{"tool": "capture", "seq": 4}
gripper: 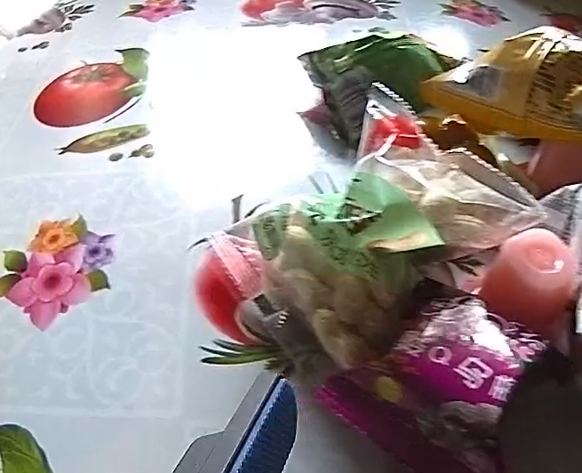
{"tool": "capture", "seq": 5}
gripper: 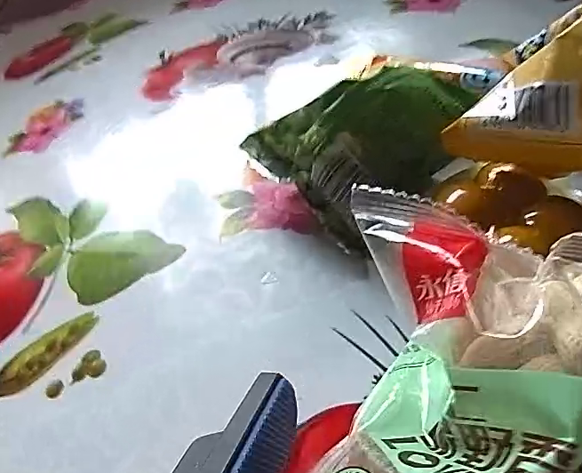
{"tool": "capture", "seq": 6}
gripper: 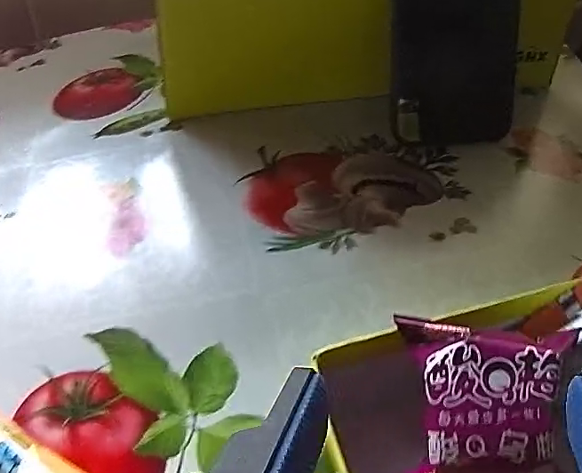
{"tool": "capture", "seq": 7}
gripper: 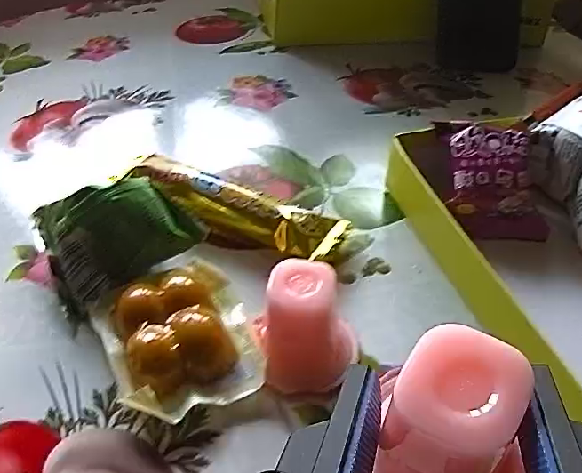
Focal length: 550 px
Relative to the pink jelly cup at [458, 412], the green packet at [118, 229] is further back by 15 cm.
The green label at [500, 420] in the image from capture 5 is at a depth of 8 cm.
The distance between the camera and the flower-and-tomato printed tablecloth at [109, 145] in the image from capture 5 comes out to 26 cm.
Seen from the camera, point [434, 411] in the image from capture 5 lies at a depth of 9 cm.
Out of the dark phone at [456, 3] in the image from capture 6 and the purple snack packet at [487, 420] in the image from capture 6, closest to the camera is the purple snack packet.
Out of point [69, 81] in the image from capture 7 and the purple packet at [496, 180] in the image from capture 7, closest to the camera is the purple packet at [496, 180] in the image from capture 7.
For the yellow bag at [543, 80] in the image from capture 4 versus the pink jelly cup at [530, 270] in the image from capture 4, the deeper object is the yellow bag.
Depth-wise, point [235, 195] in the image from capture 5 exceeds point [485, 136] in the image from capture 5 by 6 cm.
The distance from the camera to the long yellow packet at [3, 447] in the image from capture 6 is 16 cm.
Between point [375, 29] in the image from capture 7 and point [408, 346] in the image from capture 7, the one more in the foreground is point [408, 346] in the image from capture 7.
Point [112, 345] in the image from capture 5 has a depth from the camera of 18 cm.
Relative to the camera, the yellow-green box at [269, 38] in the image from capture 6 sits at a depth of 30 cm.
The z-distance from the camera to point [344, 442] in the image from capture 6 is 18 cm.
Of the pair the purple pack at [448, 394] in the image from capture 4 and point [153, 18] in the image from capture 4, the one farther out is point [153, 18] in the image from capture 4.
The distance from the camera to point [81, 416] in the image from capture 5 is 16 cm.
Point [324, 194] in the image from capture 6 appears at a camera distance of 27 cm.
